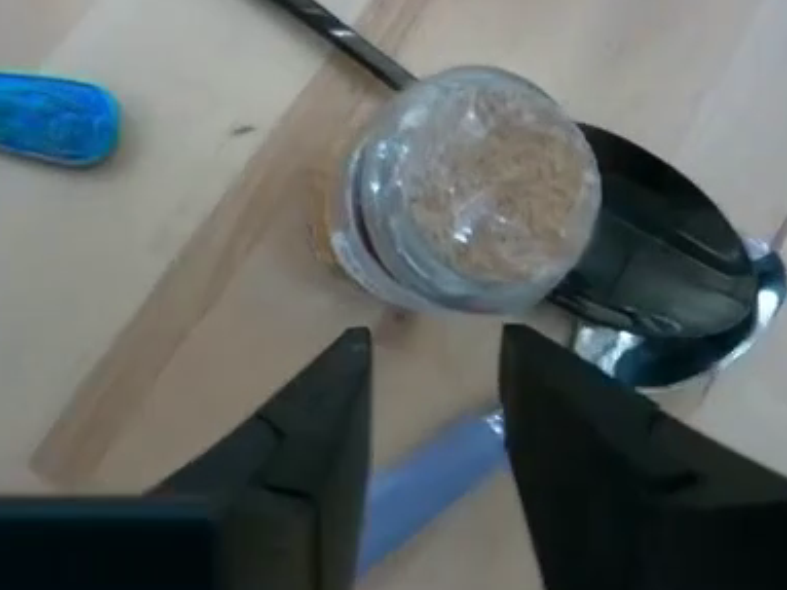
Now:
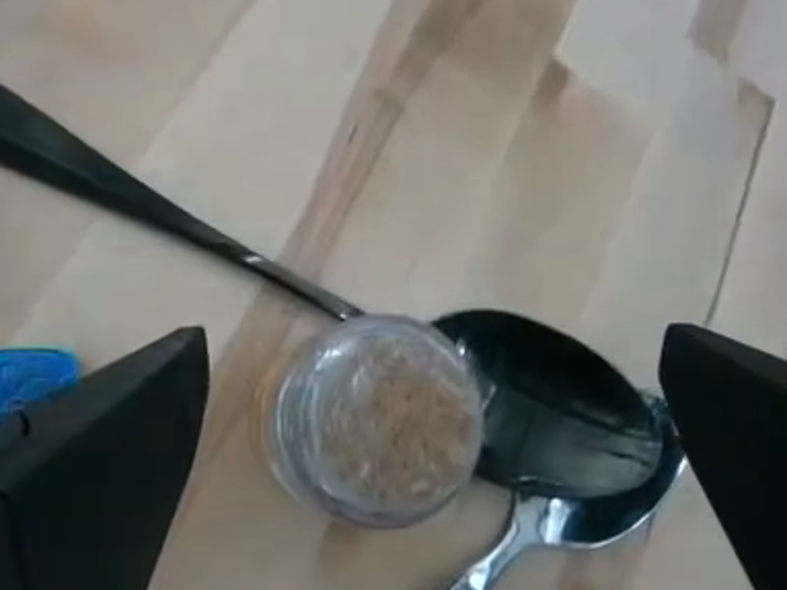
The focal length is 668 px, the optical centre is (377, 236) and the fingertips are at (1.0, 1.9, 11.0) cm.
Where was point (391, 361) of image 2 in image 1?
[504, 111]
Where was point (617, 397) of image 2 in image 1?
[723, 236]
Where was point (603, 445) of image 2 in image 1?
[710, 282]
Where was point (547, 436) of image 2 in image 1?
[648, 266]
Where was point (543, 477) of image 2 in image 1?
[640, 307]
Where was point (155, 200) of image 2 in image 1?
out of view
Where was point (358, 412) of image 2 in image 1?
[459, 165]
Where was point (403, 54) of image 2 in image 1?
out of view
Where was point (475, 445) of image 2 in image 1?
[586, 232]
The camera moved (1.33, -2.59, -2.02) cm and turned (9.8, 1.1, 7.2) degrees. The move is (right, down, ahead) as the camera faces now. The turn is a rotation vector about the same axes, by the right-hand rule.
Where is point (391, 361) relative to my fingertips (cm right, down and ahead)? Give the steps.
In image 1: (504, 111)
Lens distortion: small
With the camera's turn undone = (504, 111) rotated by (-9.8, -1.1, -7.2) degrees = (479, 213)
Disparity in y = 213 - 361 = -148 px
Pixels from centre = 213 - 236 = -23 px
Depth = (focal length * move down - pixels from centre * move ahead) / disparity = (668 * (-2.59) - (-23) * (-2.02)) / (-148) = (-1730.12 - 46.46) / (-148) = -1776.58 / (-148) = 12.0 cm
Right of the camera = (x - centre x) * depth / focal length = (391 - 377) * 12.0 / 668 = 0.3 cm
Down from the camera = (y - centre y) * depth / focal length = (361 - 236) * 12.0 / 668 = 2.2 cm
From the fingertips = (right, down, depth) - fingertips = (0.3, 2.2, 12.0) - (1.0, 1.9, 11.0) = (-0.7, 0.3, 1.0) cm
Between the fingers? maybe
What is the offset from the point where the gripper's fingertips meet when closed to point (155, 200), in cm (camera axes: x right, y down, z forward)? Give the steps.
In image 1: out of view, so can't triangulate
Depth by eye ~ 16.9 cm
Right of the camera = (x - centre x) * depth / focal length = (155 - 377) * 16.9 / 668 = -5.6 cm
Down from the camera = (y - centre y) * depth / focal length = (200 - 236) * 16.9 / 668 = -0.9 cm
From the fingertips = (right, down, depth) - fingertips = (-5.6, -0.9, 16.9) - (1.0, 1.9, 11.0) = (-6.6, -2.8, 5.9) cm
Between the fingers? no
